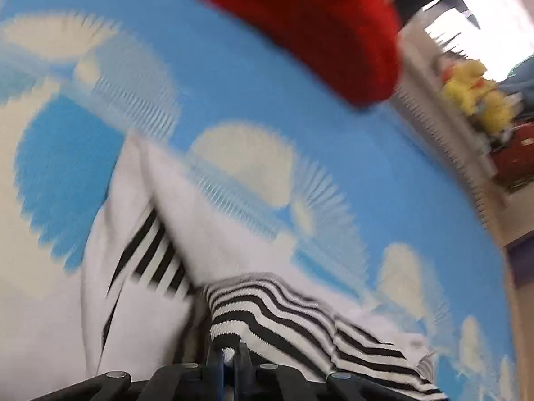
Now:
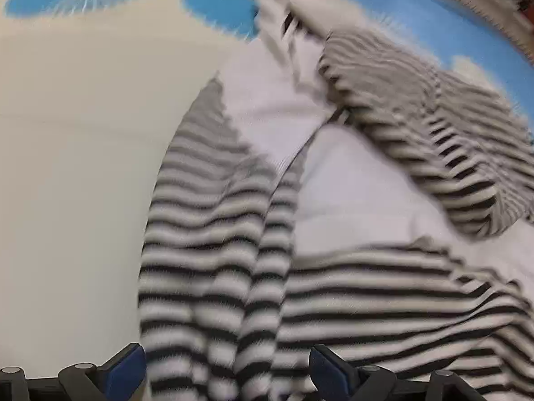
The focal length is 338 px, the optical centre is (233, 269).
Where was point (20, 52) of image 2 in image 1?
out of view
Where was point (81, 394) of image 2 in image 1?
on the gripper
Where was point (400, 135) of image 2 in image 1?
out of view
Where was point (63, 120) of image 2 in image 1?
out of view
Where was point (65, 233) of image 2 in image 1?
out of view
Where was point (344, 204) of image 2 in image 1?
out of view
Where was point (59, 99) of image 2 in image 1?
out of view
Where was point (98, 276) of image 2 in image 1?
out of view
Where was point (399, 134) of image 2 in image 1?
out of view
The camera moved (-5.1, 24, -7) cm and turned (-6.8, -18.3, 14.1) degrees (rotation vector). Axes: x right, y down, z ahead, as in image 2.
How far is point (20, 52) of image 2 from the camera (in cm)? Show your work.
Match in image 1: out of view, so can't triangulate
Depth ≈ 24.6 cm
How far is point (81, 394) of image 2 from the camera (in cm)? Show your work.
Match in image 1: it moves with the camera, so can't triangulate
Depth ≈ 7.9 cm
